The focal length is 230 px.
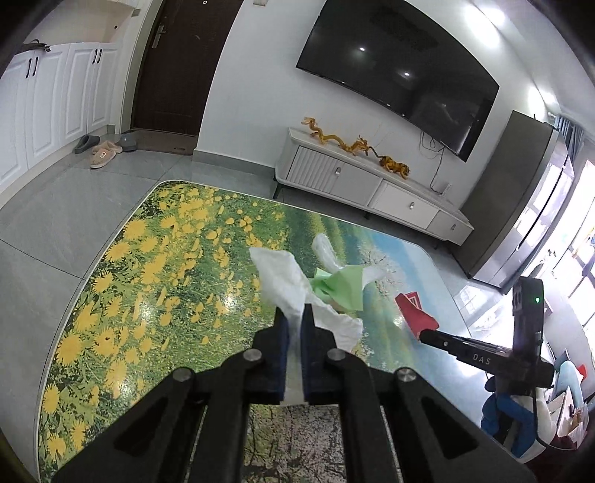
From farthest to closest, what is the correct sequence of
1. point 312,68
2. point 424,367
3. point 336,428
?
point 312,68
point 424,367
point 336,428

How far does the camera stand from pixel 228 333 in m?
0.198

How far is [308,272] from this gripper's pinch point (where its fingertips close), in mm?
168

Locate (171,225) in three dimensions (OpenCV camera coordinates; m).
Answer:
(-0.164, -0.033, 0.274)

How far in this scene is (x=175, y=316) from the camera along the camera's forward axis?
0.188m

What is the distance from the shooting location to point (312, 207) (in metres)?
1.490

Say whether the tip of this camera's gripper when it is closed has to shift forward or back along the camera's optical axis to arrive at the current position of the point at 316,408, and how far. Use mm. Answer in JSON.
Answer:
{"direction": "forward", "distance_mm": 36}

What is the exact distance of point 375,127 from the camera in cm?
137.1

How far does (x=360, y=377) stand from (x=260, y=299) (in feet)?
0.611

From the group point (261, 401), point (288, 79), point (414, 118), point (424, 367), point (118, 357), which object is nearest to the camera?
point (261, 401)

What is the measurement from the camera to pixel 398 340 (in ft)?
0.846

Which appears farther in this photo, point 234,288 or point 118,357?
point 234,288

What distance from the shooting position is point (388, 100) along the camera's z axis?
1.196 meters

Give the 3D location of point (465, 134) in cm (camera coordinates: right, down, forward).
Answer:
(141.0, -95.7, 130.9)

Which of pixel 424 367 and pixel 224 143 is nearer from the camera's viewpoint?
pixel 424 367

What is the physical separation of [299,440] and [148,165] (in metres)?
1.649

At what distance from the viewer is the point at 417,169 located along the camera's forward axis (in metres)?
1.601

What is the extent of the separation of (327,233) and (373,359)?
0.731 ft

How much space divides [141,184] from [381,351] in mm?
1370

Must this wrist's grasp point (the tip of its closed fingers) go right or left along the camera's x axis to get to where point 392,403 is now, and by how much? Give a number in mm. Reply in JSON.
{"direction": "right", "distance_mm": 33}

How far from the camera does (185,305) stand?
0.659 feet

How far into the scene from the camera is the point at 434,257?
167.4cm

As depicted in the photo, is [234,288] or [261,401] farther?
[234,288]

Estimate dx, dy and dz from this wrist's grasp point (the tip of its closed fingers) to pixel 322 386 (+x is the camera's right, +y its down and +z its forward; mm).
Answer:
(9, 10, -65)

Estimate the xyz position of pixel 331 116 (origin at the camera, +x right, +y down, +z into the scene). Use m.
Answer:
(0.249, -0.889, 1.319)

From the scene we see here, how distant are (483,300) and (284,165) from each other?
2.011 m

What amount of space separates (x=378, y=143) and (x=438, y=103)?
2.012 ft
